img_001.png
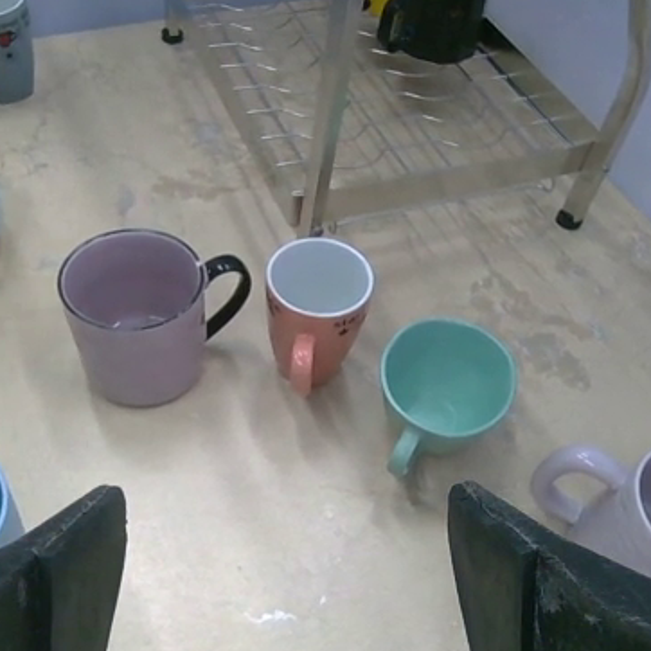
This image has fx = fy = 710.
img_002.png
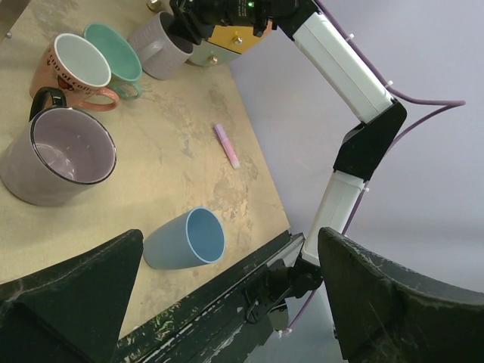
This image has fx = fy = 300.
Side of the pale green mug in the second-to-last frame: right.
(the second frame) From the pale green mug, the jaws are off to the right as seen in the photo.
